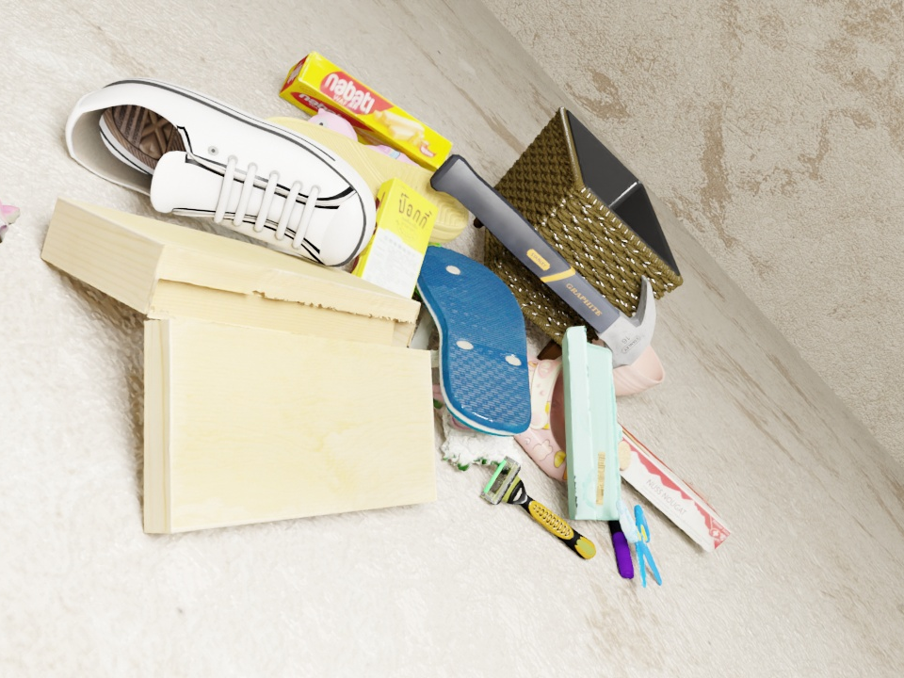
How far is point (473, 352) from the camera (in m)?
0.814
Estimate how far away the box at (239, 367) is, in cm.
60.7
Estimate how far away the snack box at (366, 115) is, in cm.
104.5
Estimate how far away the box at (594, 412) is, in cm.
87.4
